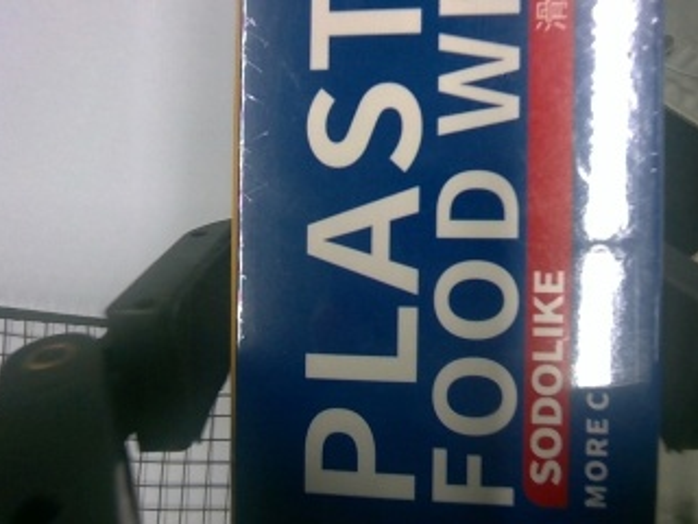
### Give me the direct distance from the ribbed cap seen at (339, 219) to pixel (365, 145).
There isn't a ribbed cap in this view.

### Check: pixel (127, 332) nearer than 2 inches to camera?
No

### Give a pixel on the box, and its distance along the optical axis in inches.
(441, 271), 2.8 inches

